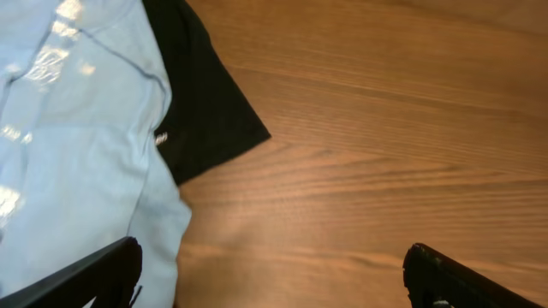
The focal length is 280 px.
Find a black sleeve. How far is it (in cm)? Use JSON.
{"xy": [210, 108], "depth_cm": 31.7}
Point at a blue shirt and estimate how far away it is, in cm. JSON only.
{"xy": [69, 128], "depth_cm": 25.0}
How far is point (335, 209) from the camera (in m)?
0.327
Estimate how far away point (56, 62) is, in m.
0.277
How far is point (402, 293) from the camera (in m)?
0.319
